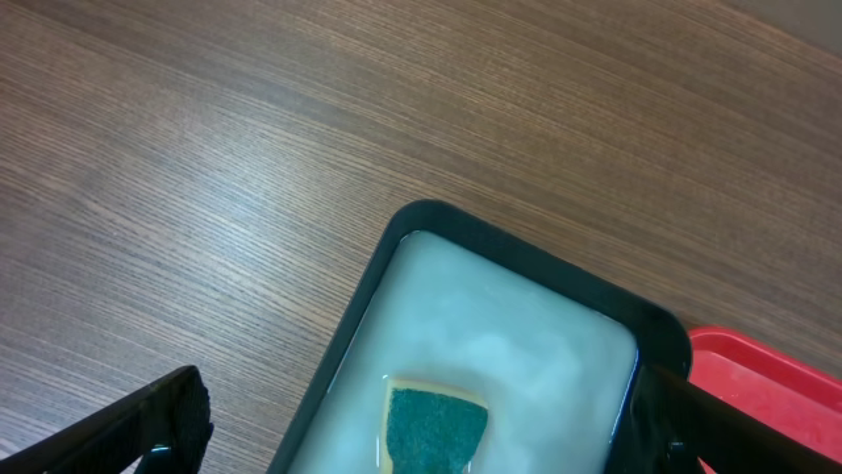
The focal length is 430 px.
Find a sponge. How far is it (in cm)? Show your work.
Position in the image: (434, 414)
Edge pixels: (383, 425), (480, 438)
Size in the image = sqrt((480 - 383)^2 + (438 - 425)^2) = 98 px
Physical size: about 5.2 cm
Depth = focal length * physical size / size in the image = 430 * 5.2 / 98 = 22.8 cm
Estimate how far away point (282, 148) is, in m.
0.285
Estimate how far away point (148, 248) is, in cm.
26.0
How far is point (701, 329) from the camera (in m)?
0.268
